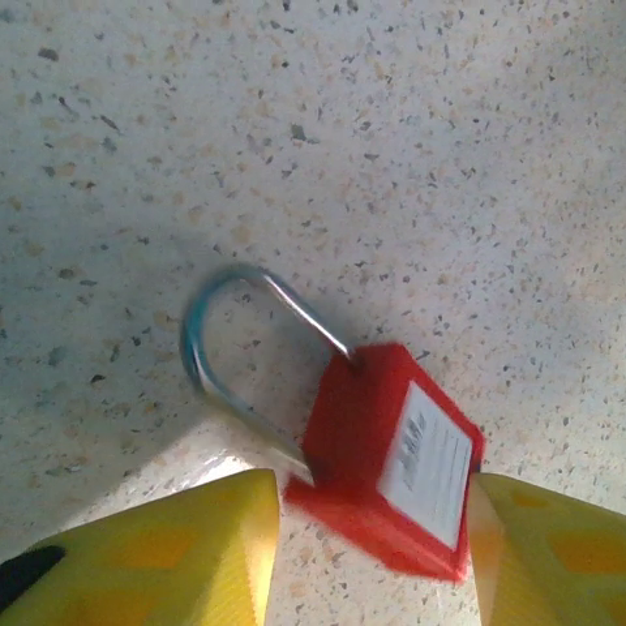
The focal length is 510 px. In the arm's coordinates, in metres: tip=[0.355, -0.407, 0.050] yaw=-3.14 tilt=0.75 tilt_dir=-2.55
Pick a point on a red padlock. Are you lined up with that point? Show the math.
Red padlock: at (385, 450)
Going straight down, the gripper lands at: (321, 469)
Gap right in the picture ≈ 0.012 m
Gap up in the picture ≈ 0.003 m
Picture right, in the arm's axes = (cos(yaw), sin(yaw)) = (cos(-3.14), sin(-3.14)) = (-1.000, -0.002)
Picture up, in the arm's axes = (-sin(yaw), cos(yaw)) = (0.002, -1.000)
Move = gap right × picture right + gap up × picture up = 0.012 × (-1.000, -0.002) + 0.003 × (0.002, -1.000) = (-0.012, -0.003) m
Target = tip + move = (0.355, -0.407) + (-0.012, -0.003) = (0.343, -0.410) m
Length of the move = √((-0.012)² + (-0.003)²) = 0.012 m
Lined up (within 0.02 m)? 0.012 < 0.02, so yes
